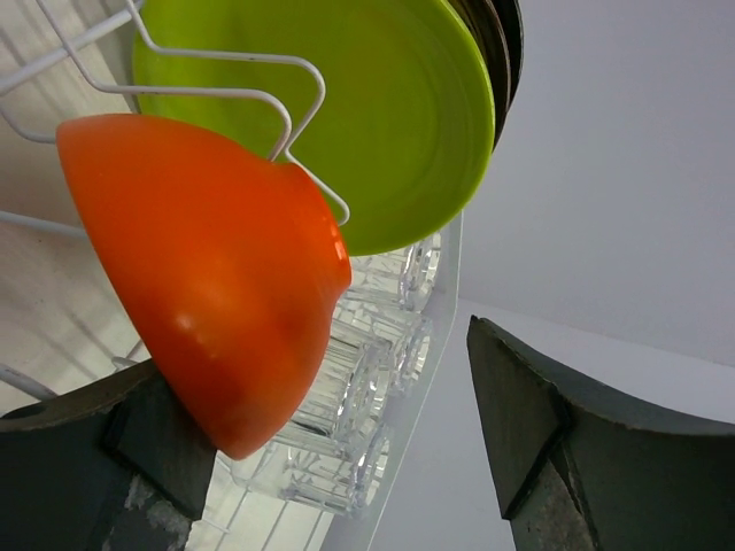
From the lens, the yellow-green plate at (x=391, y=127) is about 19.7 cm away.
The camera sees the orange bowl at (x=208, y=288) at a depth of 9.1 cm.
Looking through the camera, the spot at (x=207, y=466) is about 11.9 cm away.
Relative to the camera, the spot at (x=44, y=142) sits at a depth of 16.0 cm.
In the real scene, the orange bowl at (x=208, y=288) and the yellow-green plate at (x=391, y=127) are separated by 13.3 cm, point to point.
